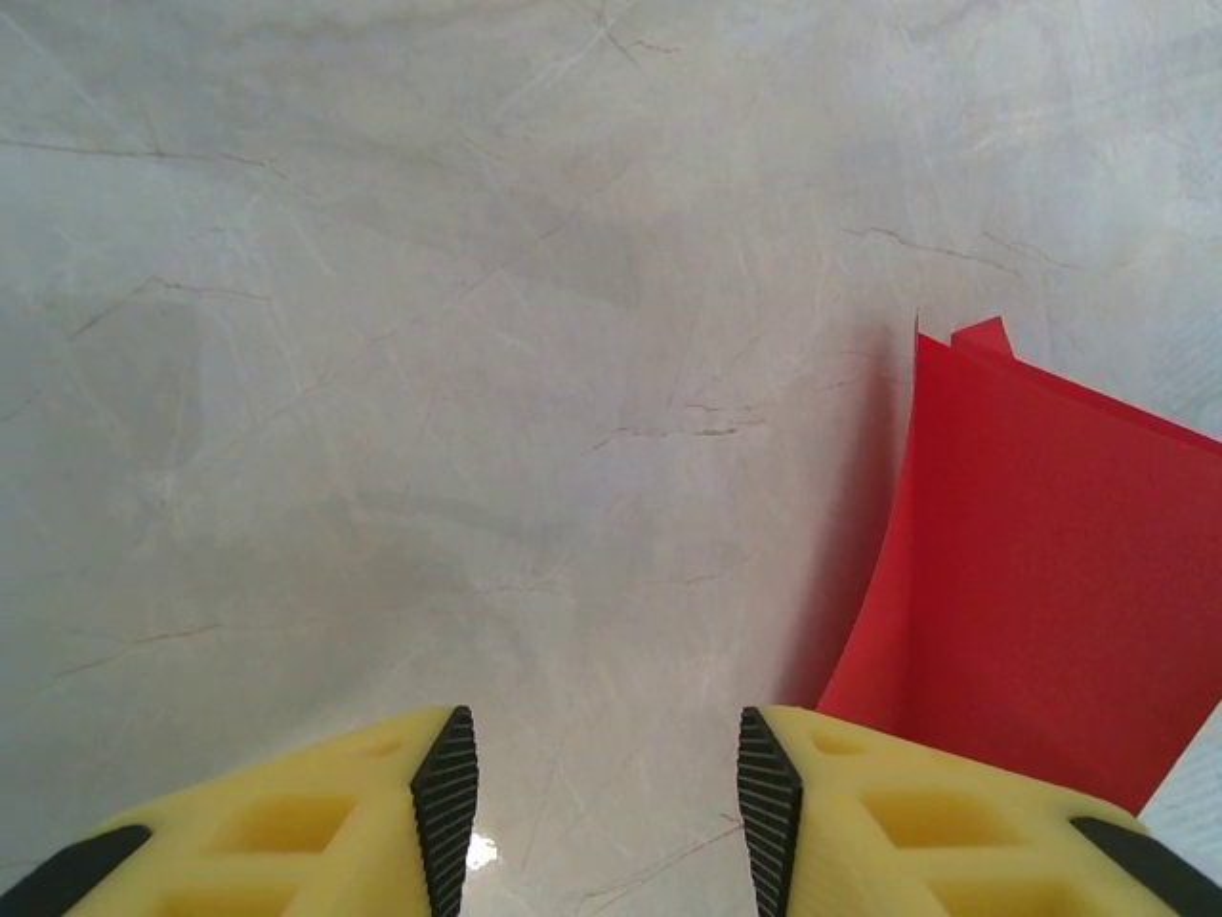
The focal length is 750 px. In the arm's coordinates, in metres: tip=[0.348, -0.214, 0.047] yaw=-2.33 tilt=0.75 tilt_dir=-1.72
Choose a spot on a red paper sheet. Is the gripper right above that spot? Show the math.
Red paper sheet: pixel (1037, 635)
Spot straight below the gripper: (493, 682)
Gap right in the image: about 0.110 m
Gap up in the image: about -0.005 m, ignoring height (the point only appears above the landing spot because of the viewpoint)
Image right, in the arm's axes = (cos(yaw), sin(yaw)) = (cos(-2.33), sin(-2.33)) = (-0.688, -0.725)
Image up, in the arm's axes = (-sin(yaw), cos(yaw)) = (0.725, -0.688)
Move = gap right * image right + gap up * image up = 0.110 * (-0.688, -0.725) + (-0.005) * (0.725, -0.688) = (-0.079, -0.076) m
Target = tip + move = (0.348, -0.214) + (-0.079, -0.076) = (0.269, -0.290) m
Distance to move = sqrt((-0.079)^2 + (-0.076)^2) = 0.110 m
Lined up (within 0.02 m)? 0.110 >= 0.02, so no
